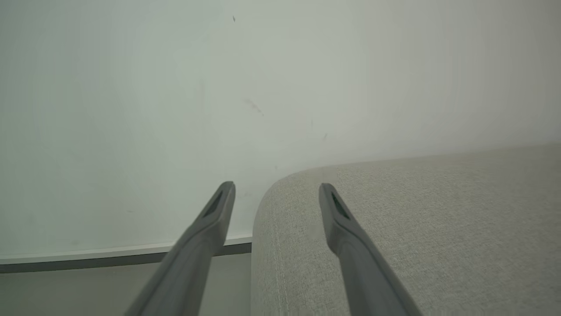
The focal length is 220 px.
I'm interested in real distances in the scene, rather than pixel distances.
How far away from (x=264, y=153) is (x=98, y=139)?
14.31 inches

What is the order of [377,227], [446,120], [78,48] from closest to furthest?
[377,227], [78,48], [446,120]

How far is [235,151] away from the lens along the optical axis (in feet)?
1.651

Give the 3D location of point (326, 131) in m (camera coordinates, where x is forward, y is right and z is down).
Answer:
(0.505, 0.115, -0.104)

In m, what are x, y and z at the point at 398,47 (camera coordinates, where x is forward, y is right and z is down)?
(0.431, 0.251, -0.268)

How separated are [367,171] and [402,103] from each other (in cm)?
26.5

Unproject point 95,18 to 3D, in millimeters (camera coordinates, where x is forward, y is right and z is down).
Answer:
(356, -323, -279)

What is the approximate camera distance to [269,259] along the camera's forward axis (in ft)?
0.832

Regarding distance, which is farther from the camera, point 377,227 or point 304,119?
point 304,119

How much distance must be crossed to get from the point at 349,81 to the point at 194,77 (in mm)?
320

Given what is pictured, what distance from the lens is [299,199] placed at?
30.6 cm

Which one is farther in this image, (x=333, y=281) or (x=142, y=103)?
(x=142, y=103)

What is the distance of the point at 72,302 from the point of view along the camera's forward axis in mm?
518

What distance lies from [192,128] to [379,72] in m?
0.425

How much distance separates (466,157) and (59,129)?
792 mm

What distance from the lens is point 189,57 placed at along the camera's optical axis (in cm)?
40.3

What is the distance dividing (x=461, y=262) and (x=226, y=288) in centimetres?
52.7

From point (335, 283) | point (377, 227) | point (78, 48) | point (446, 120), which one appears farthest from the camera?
point (446, 120)

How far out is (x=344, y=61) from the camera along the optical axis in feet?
1.428

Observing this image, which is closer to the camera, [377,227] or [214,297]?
[377,227]

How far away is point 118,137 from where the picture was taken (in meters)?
0.458

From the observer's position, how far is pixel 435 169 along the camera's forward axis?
31.6 centimetres

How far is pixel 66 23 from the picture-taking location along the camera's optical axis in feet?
1.157
